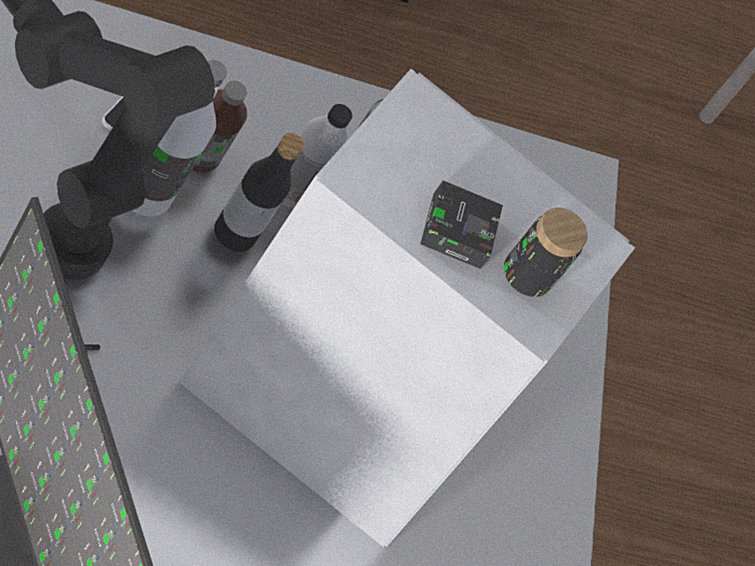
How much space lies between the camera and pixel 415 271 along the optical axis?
3531 mm

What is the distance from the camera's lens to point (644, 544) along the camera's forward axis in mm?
5015

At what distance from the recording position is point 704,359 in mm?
5242

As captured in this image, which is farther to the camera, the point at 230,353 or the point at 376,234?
the point at 230,353

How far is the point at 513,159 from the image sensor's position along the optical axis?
143.22 inches

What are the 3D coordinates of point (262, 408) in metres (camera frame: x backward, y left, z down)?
(-3.877, 0.144, 0.158)

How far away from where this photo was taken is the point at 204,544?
384.0 cm

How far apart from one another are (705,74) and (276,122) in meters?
1.551

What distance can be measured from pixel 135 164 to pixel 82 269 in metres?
0.237

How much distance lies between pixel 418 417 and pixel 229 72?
71.6 cm

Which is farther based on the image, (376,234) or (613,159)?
(613,159)

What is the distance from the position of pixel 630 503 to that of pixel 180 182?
134.2cm

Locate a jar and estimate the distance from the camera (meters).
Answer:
(545, 252), 3.471 meters

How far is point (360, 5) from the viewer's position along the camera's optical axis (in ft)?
17.546

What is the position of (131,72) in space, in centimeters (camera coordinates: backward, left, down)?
(-361.8, 28.8, -24.8)

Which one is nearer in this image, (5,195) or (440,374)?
(440,374)

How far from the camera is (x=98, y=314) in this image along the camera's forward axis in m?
3.947

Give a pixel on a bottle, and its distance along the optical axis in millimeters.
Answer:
[317, 149], 4021 millimeters

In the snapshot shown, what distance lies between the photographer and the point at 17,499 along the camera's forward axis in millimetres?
3682
